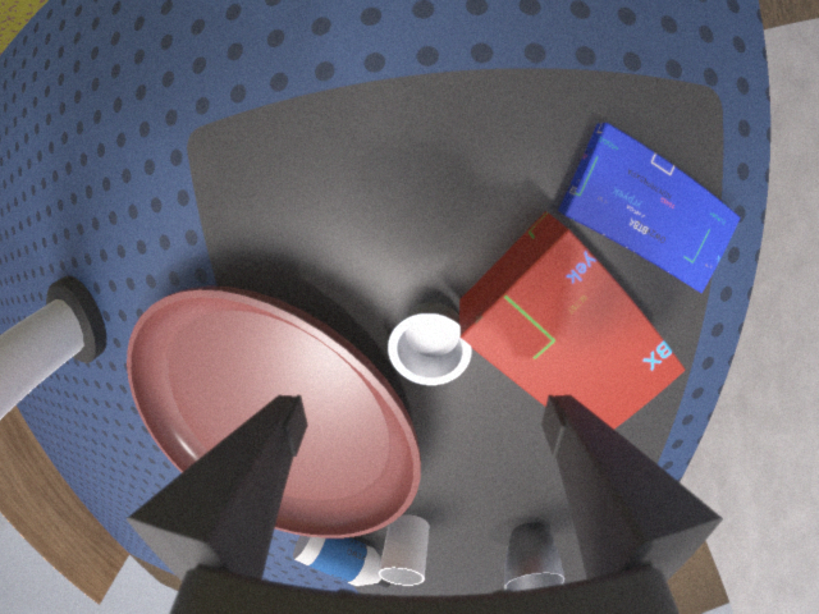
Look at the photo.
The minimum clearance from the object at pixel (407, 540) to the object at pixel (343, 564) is 1.4 inches.
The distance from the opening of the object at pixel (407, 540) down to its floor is 2.2 inches.
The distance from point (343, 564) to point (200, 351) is 9.9 inches.
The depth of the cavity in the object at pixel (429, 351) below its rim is 0.8 inches.
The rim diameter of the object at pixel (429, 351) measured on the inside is 1.5 inches.
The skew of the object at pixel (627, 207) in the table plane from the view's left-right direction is 20°.
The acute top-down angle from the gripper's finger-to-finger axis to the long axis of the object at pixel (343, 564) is 36°.
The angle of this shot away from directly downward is 26°.
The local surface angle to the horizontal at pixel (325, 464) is 0°.
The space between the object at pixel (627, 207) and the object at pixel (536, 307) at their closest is 0.2 inches.
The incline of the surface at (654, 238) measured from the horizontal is 0°.
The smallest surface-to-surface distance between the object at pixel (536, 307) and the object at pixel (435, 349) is 0.2 inches.
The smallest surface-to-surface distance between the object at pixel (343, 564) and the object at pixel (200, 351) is 0.4 inches.
